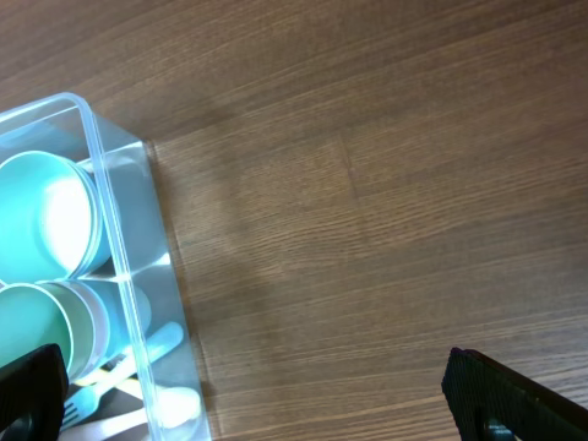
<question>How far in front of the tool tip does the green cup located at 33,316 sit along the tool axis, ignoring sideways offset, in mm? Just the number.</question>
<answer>158</answer>
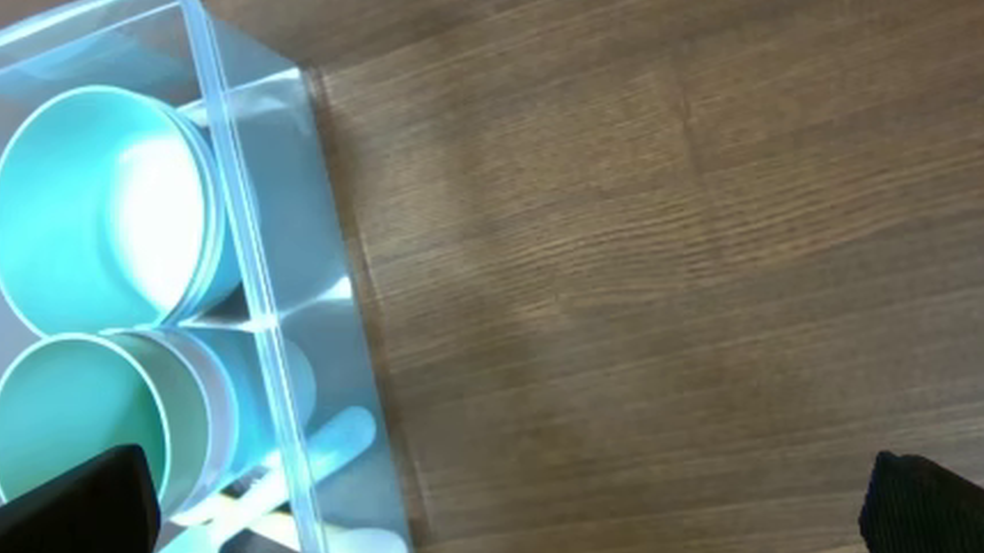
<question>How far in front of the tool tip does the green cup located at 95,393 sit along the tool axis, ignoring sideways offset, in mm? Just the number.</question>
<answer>158</answer>
